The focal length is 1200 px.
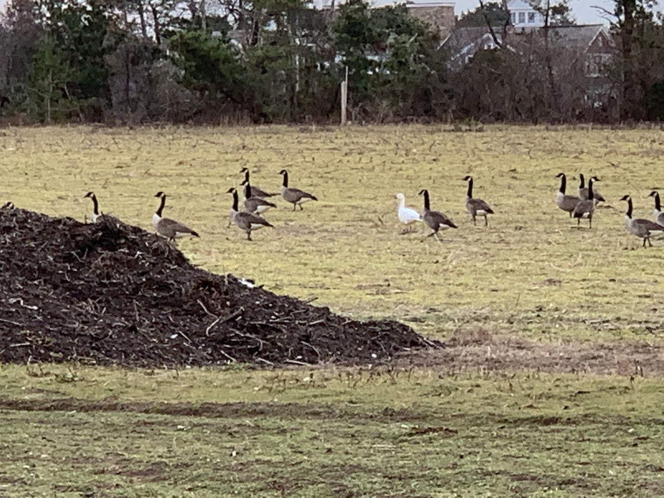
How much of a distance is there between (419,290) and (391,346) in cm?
503

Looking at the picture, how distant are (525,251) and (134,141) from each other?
83.6ft

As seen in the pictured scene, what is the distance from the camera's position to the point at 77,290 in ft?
37.8

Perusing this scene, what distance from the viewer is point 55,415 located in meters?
7.94

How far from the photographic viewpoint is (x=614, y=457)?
6.53 meters

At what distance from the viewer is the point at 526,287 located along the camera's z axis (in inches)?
645

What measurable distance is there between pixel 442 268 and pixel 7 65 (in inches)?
2349

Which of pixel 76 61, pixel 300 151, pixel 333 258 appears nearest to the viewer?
pixel 333 258

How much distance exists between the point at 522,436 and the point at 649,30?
173 feet

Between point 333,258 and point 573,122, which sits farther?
point 573,122

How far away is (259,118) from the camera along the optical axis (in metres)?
60.2

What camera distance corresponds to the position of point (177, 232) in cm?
2120

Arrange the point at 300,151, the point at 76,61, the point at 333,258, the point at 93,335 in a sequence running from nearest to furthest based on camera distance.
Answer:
the point at 93,335
the point at 333,258
the point at 300,151
the point at 76,61

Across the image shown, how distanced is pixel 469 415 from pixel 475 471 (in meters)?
1.53

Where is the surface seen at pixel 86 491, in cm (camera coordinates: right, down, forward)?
(-121, 119, 593)

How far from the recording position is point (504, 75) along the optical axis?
193ft

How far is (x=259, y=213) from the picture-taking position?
85.5 feet

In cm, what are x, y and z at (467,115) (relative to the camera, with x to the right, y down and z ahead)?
(667, -658, 5934)

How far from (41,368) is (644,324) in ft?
22.0

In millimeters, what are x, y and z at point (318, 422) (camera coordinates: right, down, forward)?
(-82, 1100, 7641)

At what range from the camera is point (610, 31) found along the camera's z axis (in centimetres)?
6028

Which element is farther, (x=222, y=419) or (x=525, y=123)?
(x=525, y=123)
